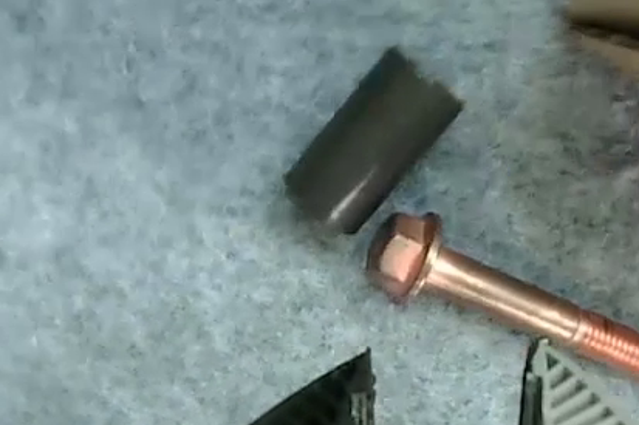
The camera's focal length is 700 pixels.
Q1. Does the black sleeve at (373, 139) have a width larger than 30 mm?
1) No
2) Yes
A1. 1

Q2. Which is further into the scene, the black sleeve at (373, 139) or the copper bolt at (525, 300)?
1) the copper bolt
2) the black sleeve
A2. 1

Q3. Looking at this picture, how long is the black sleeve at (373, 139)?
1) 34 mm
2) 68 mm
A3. 1

